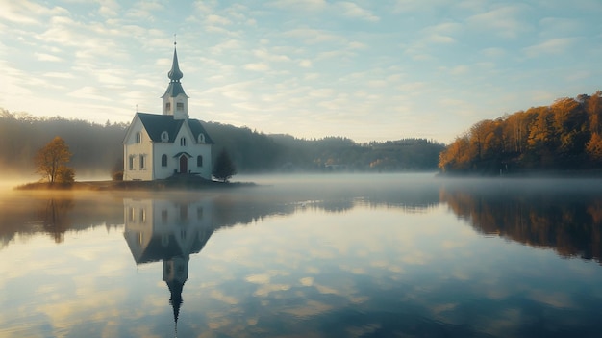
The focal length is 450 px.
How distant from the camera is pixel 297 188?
210 ft

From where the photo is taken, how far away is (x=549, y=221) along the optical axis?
74.6 ft

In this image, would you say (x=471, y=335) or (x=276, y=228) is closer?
(x=471, y=335)

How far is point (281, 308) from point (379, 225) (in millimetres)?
13128

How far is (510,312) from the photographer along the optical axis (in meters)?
9.07

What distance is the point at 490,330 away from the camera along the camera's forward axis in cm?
808

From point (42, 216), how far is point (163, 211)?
21.8 ft

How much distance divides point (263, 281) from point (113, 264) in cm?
504

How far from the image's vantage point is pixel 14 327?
8.25m

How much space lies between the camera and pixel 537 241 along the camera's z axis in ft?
56.7

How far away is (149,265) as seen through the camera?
43.1ft

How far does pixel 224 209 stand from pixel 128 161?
41.4 metres

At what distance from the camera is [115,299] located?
9.91 m

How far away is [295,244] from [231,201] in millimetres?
20789

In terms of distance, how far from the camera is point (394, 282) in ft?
37.1

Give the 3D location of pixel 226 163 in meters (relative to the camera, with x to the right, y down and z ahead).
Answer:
(-11.01, -0.85, 66.50)

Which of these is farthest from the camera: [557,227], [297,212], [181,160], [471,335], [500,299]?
[181,160]

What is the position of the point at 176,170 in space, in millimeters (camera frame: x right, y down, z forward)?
(-17568, 271, 63500)

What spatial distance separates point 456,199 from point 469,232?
20.4 m

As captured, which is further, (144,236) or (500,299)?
(144,236)

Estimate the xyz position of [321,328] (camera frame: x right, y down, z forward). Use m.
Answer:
(0.38, 2.91, 8.20)

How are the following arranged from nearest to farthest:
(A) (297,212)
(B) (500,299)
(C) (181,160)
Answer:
(B) (500,299) → (A) (297,212) → (C) (181,160)
